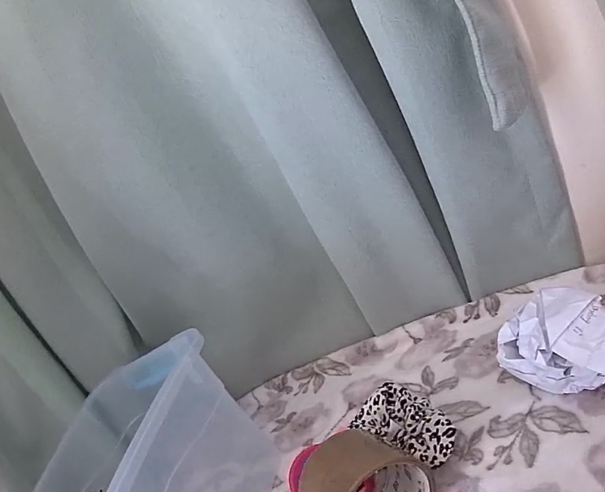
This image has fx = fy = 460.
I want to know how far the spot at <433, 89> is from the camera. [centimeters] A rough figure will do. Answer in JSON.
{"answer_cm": 35}
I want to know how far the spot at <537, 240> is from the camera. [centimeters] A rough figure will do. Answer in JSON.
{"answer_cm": 42}
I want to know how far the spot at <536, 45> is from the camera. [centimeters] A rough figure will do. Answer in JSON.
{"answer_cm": 35}
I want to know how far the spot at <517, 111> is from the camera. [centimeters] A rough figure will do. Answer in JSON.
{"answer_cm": 32}
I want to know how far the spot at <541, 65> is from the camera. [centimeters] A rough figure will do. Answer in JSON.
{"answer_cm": 36}
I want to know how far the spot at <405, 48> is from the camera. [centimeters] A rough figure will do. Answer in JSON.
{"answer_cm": 33}
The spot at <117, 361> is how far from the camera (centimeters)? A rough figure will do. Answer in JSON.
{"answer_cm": 54}
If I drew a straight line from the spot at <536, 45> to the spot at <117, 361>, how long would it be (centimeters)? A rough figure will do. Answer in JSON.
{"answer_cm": 58}
